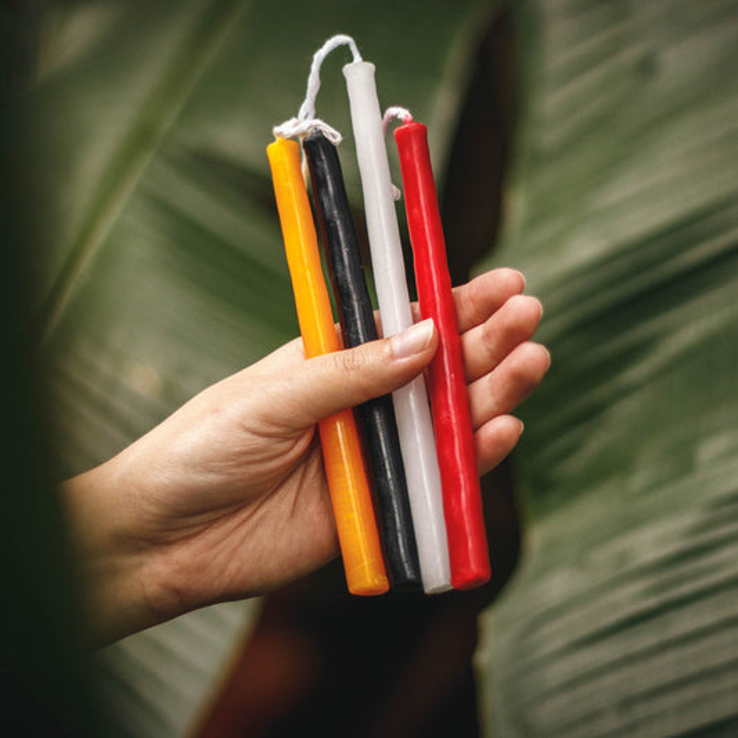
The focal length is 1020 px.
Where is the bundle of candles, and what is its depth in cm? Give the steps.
Position in the image: (405, 427)
Edges: (330, 40), (425, 589)
Size in pixels = √((425 − 330)² + (589 − 40)²) = 557 px
Actual size ≈ 17.7 cm
Depth = focal length × actual size ÷ size in pixels = 1020 × 17.7 ÷ 557 = 32.4 cm
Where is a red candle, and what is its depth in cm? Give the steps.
Position in the image: (445, 367)
Edges: (411, 122), (474, 583)
Size in pixels = √((474 − 411)² + (583 − 122)²) = 465 px
Actual size ≈ 14.8 cm
Depth = focal length × actual size ÷ size in pixels = 1020 × 14.8 ÷ 465 = 32.5 cm
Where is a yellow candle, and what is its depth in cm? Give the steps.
Position in the image: (324, 342)
Edges: (279, 139), (370, 591)
Size in pixels = √((370 − 279)² + (591 − 139)²) = 461 px
Actual size ≈ 14.7 cm
Depth = focal length × actual size ÷ size in pixels = 1020 × 14.7 ÷ 461 = 32.5 cm
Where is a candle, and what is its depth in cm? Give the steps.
Position in the image: (398, 323)
Edges: (356, 61), (439, 589)
Size in pixels = √((439 − 356)² + (589 − 61)²) = 534 px
Actual size ≈ 17.0 cm
Depth = focal length × actual size ÷ size in pixels = 1020 × 17.0 ÷ 534 = 32.5 cm
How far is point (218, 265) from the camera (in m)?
0.382
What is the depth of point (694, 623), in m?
0.332
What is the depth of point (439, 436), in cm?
32.5
